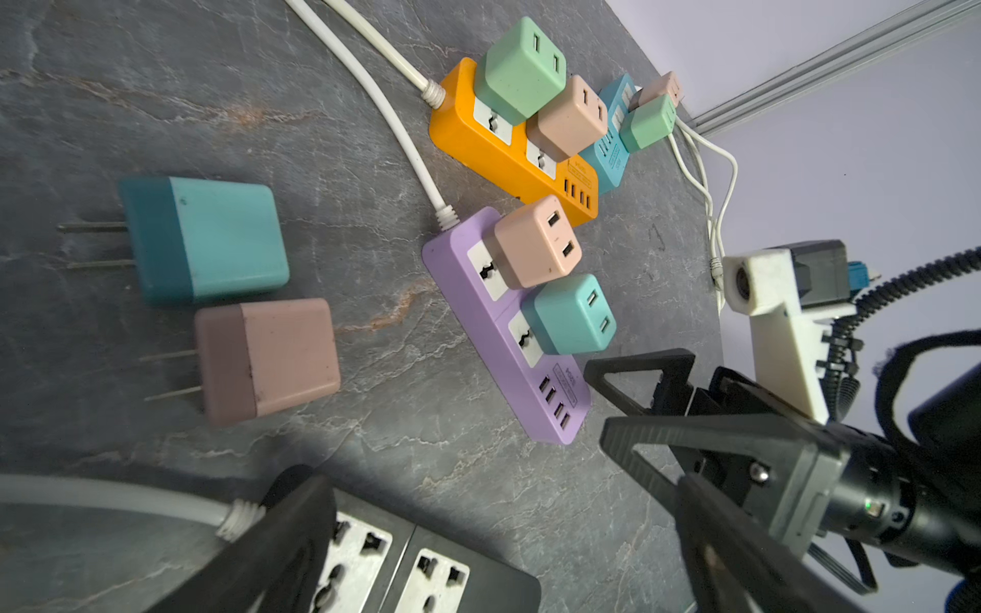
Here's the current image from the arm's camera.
Query: Looking at the gripper, is the loose pink plug near (271,360) off to its left or its right? Format: JSON
Result: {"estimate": "left"}
Query: Before grasping, in my camera's picture, do I need to go up or down to point straight at the black socket strip? Format: JSON
Result: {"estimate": "down"}
Query: Along the approach axis only, how far from the fingertips to the loose pink plug near (271,360), in millimetres? Format: JSON
Result: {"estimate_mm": 51}
Query: Is 200mm more than the distance from the fingertips to the loose teal plug near (207,239)? Format: JSON
Result: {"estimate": true}
Query: If you want to line up with the black socket strip, is it a left or a right move? Format: JSON
Result: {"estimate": "left"}
Query: if the hand moves 40mm straight ahead, does it still fall short of the black socket strip
Format: JSON
Result: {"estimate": false}
